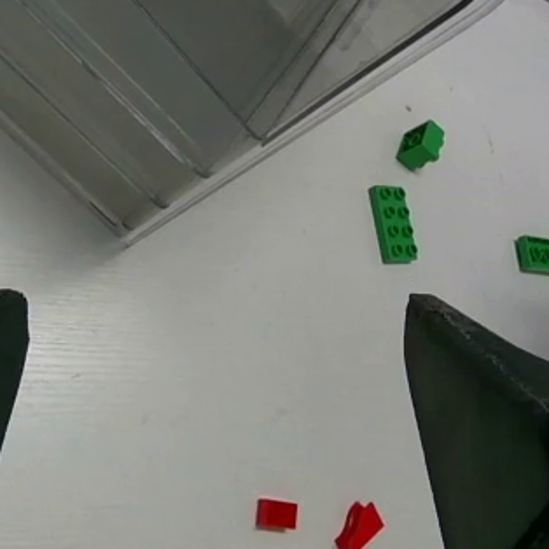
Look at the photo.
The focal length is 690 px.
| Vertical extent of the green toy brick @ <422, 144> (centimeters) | 3.1 |
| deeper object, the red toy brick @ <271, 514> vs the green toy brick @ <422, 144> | green toy brick |
